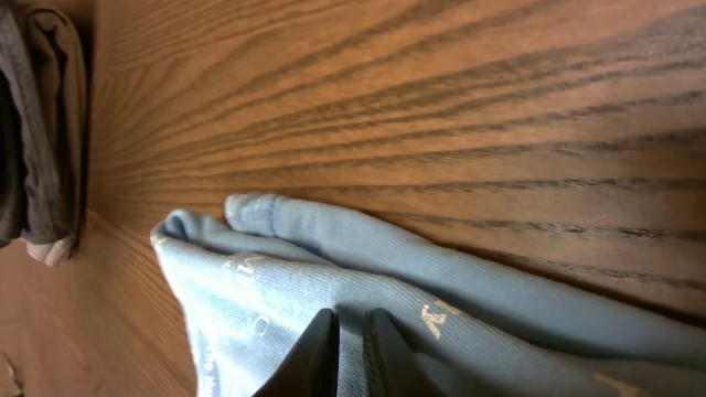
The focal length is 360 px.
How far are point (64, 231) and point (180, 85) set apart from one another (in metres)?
0.246

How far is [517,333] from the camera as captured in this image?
0.088 m

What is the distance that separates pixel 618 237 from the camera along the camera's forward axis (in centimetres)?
7.9

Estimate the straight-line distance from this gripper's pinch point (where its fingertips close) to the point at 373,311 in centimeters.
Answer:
1.0

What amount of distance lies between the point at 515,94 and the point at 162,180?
222 millimetres

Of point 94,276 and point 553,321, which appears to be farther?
point 94,276

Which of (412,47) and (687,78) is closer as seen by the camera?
(687,78)

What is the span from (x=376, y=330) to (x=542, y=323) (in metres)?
0.040

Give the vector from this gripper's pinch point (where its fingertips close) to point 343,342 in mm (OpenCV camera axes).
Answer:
(-2, 8, 10)

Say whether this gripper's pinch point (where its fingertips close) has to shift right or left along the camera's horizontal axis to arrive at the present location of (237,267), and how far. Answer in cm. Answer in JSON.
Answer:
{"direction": "left", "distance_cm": 4.1}

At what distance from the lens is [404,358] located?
0.066 metres

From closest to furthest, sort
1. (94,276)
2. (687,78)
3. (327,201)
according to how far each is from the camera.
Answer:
(687,78) → (327,201) → (94,276)

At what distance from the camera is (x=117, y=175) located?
0.296m

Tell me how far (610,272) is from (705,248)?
0.017 meters

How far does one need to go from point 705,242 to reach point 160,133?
10.39 inches

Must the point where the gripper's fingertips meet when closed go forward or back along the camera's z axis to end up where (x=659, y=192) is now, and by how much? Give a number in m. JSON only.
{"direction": "back", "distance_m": 0.020}

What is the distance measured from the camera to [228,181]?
18.4 cm

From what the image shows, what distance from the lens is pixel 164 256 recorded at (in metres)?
0.160

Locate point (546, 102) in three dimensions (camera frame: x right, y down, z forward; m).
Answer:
(0.049, -0.024, 0.088)

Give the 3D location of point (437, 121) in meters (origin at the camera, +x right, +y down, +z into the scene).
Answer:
(0.026, -0.023, 0.108)

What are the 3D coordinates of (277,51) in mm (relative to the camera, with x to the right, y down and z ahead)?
(-32, -64, 156)

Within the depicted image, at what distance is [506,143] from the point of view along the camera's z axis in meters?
0.095

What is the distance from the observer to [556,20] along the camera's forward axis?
8.7cm

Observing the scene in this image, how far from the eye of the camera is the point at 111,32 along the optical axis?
0.299 m

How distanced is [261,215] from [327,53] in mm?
68

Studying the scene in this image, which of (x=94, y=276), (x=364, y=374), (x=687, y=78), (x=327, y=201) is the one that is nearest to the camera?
(x=687, y=78)
